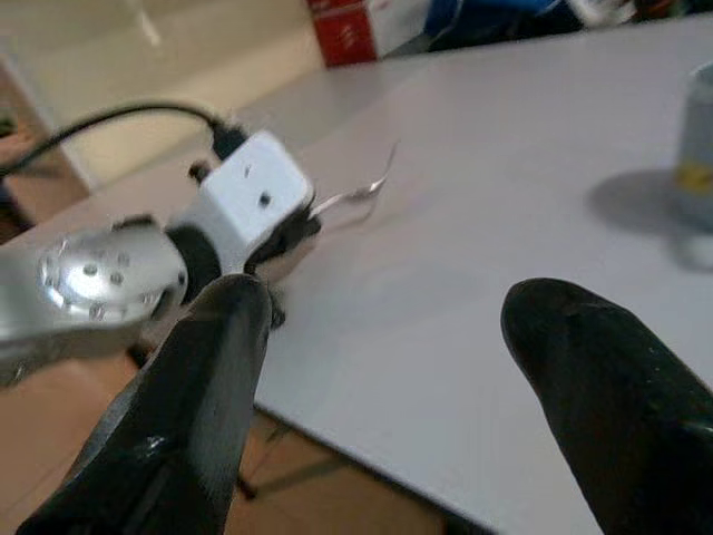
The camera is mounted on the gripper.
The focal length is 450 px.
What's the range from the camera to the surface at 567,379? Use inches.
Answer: 3.0 inches
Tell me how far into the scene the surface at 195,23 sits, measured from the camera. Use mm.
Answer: 818 millimetres
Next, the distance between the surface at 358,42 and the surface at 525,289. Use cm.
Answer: 90.6 centimetres
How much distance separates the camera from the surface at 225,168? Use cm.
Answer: 24.5 centimetres
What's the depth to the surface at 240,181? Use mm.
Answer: 244 millimetres
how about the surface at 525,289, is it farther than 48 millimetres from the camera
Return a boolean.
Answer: true
